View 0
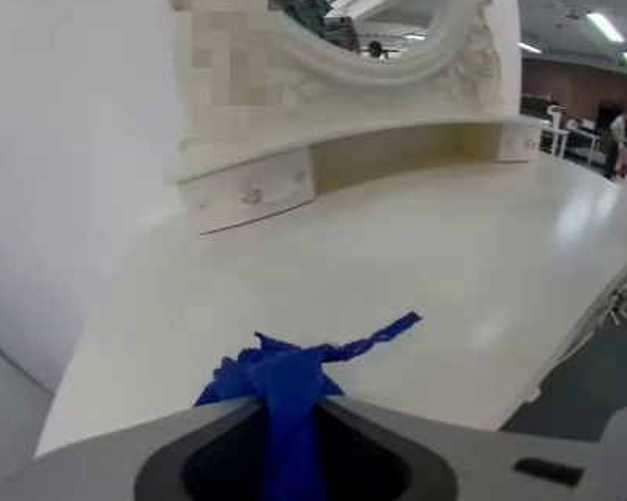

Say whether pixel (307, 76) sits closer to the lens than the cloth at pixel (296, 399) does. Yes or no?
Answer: no
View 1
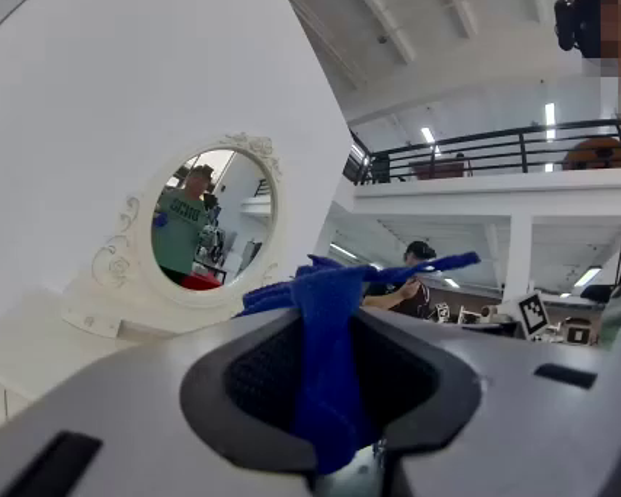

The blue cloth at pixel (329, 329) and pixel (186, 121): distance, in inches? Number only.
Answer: 34.2
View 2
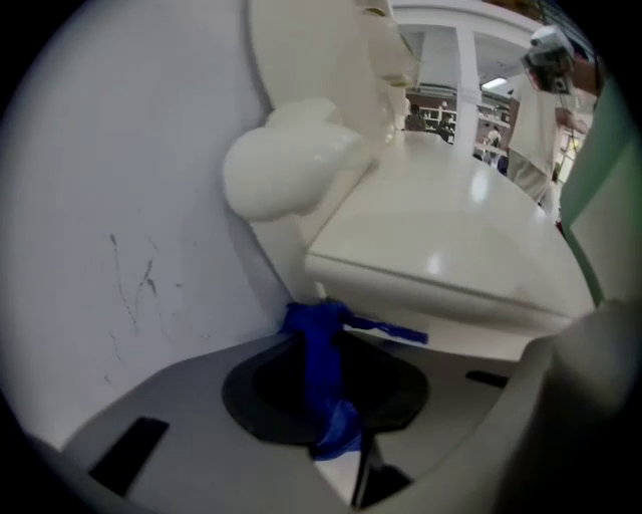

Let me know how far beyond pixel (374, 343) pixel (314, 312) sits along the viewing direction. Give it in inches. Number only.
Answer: 1.0
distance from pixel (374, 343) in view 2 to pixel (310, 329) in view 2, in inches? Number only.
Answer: 1.7
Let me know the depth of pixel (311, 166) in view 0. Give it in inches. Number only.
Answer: 12.7
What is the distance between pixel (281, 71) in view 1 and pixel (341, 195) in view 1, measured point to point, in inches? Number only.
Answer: 105.5
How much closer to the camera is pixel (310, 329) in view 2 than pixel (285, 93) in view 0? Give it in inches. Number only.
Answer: 10.0
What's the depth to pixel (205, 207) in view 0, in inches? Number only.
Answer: 11.5
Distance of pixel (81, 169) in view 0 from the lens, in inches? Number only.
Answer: 11.7
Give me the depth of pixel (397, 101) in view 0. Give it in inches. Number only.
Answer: 16.1
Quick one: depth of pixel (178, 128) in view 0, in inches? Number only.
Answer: 12.8
